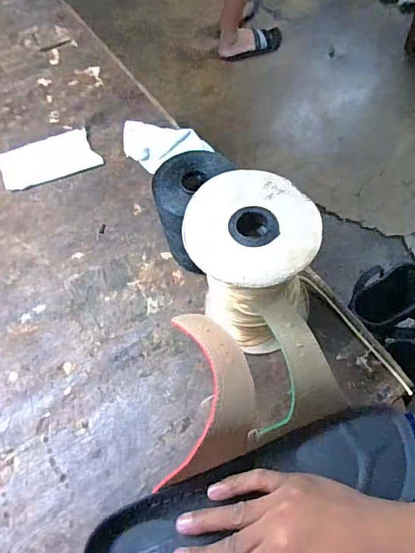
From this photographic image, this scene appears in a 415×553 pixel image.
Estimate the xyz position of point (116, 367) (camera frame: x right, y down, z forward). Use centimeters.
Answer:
(-8.4, 8.7, 43.7)

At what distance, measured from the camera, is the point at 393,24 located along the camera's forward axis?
1740 mm

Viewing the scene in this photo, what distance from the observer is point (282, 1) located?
6.085 ft

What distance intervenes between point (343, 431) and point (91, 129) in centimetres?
47.1

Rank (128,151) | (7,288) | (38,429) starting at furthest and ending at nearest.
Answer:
(128,151), (7,288), (38,429)

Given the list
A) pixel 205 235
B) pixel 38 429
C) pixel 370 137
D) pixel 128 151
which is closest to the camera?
pixel 205 235

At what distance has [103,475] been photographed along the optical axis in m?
0.390

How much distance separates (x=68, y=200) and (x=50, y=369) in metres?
0.202

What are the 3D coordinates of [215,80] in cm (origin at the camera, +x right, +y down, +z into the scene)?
(4.0, -71.9, 165.8)

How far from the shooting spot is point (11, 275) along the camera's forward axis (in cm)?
49.9

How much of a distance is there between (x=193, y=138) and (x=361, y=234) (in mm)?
887

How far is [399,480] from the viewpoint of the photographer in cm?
34.5

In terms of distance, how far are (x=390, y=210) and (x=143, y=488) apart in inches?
46.77

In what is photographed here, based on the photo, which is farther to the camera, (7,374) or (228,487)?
(7,374)

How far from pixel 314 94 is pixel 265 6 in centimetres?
46.7

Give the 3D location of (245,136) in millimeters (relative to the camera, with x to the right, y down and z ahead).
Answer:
(138, -482, 1544)

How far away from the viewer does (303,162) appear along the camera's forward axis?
58.25 inches

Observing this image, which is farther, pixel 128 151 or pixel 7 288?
pixel 128 151

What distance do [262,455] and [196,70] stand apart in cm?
163.2

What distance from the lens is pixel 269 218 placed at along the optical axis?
33.7cm

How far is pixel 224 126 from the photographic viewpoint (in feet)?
5.106

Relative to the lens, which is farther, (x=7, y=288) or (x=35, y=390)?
(x=7, y=288)

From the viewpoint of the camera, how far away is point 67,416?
0.419 metres
